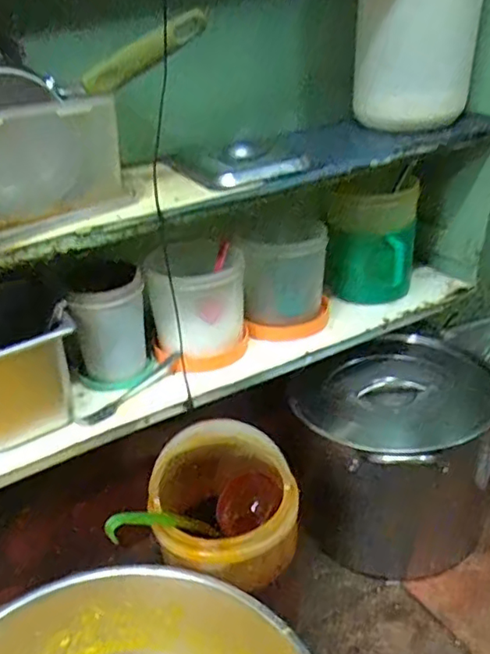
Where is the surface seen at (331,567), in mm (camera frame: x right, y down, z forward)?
(132, 366, 889)

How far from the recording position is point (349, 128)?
836mm

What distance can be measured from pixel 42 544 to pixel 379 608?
1.699 ft

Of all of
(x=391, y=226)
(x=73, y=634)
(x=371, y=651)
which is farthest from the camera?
(x=391, y=226)

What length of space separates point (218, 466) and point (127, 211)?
377mm

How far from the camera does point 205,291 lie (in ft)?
2.56

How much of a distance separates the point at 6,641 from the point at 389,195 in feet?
2.52

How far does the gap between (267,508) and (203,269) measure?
0.34 meters

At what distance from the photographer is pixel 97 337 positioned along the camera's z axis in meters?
0.73

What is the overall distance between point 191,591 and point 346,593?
27.6cm

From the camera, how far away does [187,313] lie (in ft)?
2.59

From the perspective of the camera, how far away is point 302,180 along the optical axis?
73.2 cm

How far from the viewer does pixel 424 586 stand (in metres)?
0.86

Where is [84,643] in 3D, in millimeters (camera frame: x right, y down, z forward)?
(-197, 388, 698)

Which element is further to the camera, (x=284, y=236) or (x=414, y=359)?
(x=414, y=359)

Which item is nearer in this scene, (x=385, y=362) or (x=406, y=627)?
(x=406, y=627)

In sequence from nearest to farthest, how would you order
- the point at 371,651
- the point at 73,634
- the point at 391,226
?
1. the point at 73,634
2. the point at 371,651
3. the point at 391,226

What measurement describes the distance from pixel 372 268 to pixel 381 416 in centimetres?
23.3

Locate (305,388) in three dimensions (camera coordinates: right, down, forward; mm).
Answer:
(89, 92, 876)

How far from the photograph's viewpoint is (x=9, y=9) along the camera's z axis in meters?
0.63

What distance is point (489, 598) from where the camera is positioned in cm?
84.6

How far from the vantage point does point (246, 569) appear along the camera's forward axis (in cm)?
71.0

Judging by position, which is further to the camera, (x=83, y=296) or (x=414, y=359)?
(x=414, y=359)
